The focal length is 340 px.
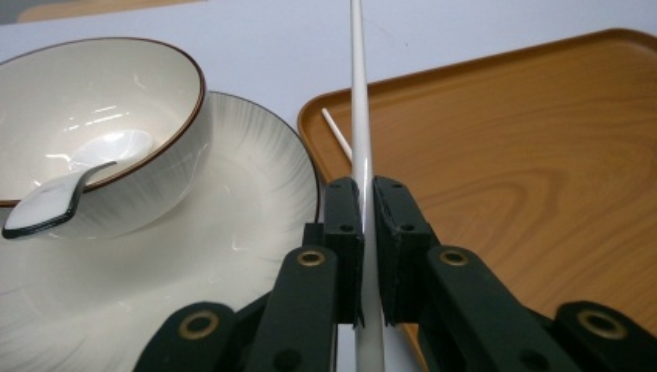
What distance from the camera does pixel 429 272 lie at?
0.07 meters

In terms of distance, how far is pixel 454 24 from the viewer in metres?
0.36

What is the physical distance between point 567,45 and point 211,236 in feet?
1.22

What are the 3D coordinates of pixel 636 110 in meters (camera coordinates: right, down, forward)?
(0.252, -0.062, 0.274)

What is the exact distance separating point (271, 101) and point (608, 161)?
0.817ft

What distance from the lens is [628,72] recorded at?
0.31 metres

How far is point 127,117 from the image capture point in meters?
0.20

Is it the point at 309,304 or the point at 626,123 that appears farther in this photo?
the point at 626,123

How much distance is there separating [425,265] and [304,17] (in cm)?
34.9

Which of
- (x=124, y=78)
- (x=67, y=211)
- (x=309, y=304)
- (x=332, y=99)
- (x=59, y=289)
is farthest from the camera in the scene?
(x=332, y=99)

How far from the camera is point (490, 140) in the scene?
0.24 m

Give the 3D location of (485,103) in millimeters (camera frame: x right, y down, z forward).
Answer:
(127, -68, 272)

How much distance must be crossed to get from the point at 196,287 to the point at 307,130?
12.6 centimetres

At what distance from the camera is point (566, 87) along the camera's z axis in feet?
0.95

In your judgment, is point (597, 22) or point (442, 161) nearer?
point (442, 161)

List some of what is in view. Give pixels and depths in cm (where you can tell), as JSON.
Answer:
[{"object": "cream bowl", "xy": [93, 93], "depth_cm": 18.7}, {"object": "thin white chopstick", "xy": [358, 117]}, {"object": "white plate", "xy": [248, 192], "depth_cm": 20.2}, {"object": "brown wooden tray", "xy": [512, 155], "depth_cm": 23.6}, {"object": "white spoon", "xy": [62, 199], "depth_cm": 10.0}]

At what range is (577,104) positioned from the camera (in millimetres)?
276

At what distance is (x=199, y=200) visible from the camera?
0.647 ft
